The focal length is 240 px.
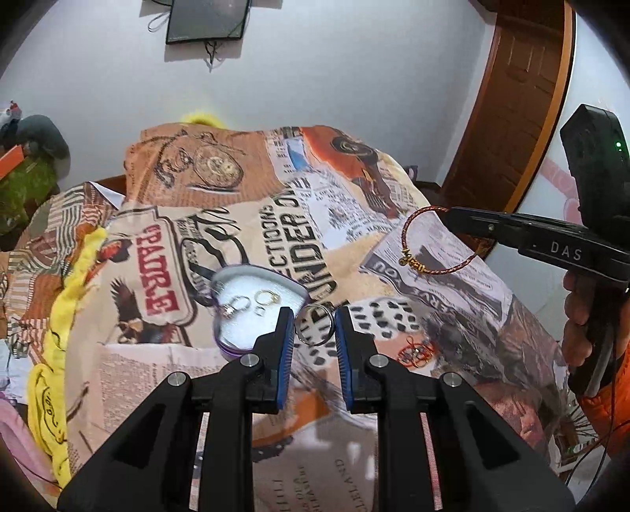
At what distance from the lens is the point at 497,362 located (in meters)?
0.187

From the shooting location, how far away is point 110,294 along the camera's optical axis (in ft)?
0.650

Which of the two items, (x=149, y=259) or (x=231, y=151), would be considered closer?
(x=149, y=259)

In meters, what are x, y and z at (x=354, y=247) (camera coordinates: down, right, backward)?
(-0.008, 0.052, -0.319)

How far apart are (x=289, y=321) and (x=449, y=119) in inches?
89.10

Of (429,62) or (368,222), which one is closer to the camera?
(368,222)

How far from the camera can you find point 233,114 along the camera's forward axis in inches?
44.99

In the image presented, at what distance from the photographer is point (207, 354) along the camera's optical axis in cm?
19.8

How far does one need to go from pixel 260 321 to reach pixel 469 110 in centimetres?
232.2

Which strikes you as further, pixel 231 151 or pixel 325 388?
pixel 231 151

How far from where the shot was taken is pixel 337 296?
252 mm

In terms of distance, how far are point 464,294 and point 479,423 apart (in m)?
0.287

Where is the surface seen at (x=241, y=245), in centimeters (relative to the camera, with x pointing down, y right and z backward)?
(-1.0, -9.3, -29.4)

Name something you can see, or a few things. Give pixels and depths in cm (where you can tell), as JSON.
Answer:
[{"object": "bed", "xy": [453, 299], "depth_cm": 26.4}, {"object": "silver ring", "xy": [315, 324]}]

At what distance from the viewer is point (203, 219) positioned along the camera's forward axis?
348mm

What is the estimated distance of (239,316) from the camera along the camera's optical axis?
217 millimetres

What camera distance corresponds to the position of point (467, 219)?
0.488 feet

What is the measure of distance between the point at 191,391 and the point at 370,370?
6.1 centimetres
